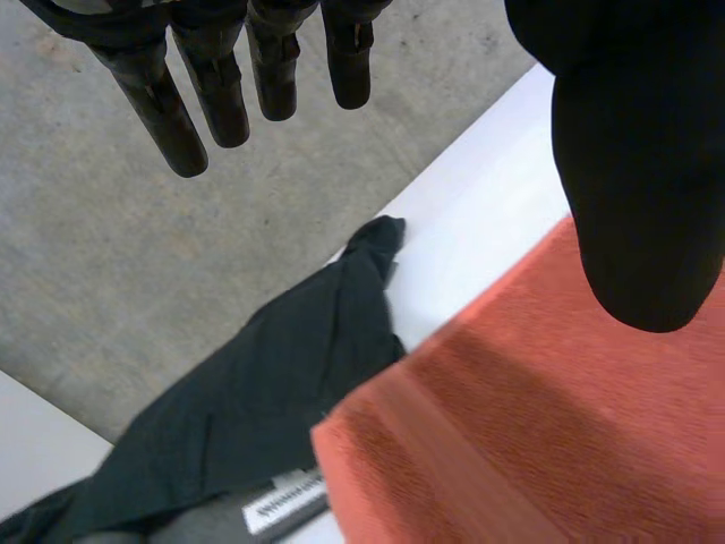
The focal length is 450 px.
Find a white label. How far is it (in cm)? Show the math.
Location: (298, 487)
Edges: (274, 484), (292, 513)
Span in the image = √((292 - 274)² + (513 - 484)²) = 34 px
Physical span ≈ 2.0 cm
Depth = focal length × physical span / span in the image = 450 × 2.0 / 34 = 26.5 cm
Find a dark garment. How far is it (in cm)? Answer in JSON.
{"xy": [228, 430], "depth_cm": 29.4}
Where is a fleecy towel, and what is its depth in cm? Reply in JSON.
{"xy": [595, 447], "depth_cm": 18.6}
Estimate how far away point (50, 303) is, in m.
0.550
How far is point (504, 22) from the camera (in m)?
0.656
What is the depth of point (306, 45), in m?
0.578
